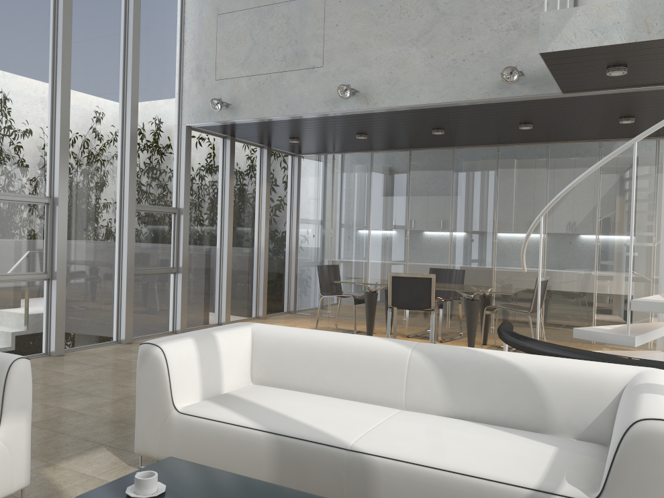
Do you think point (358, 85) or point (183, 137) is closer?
point (358, 85)

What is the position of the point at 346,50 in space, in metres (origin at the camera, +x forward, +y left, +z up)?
(6.54, -0.16, 2.18)

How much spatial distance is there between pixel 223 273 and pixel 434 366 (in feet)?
18.8

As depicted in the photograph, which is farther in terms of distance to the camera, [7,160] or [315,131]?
[315,131]

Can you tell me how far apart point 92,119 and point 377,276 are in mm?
4780

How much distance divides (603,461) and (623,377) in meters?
0.44

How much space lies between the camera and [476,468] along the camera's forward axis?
7.87 feet

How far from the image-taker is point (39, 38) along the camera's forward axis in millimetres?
5930

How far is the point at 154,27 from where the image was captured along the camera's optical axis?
7257mm

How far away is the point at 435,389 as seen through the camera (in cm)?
314

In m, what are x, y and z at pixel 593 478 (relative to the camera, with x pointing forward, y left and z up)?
(2.32, -1.02, -0.90)

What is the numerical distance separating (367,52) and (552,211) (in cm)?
354

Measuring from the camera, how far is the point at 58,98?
19.9ft

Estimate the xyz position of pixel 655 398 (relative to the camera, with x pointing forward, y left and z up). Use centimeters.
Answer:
(228, -124, -57)

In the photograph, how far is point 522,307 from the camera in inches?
284

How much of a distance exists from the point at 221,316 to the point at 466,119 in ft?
14.2

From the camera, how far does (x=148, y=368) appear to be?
125 inches

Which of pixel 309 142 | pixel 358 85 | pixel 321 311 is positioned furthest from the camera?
pixel 321 311

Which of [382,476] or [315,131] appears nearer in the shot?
[382,476]

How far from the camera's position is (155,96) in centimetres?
732

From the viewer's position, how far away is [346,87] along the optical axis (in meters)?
6.30

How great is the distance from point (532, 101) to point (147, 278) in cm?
483

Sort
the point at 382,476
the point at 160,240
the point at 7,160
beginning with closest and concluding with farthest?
the point at 382,476, the point at 7,160, the point at 160,240
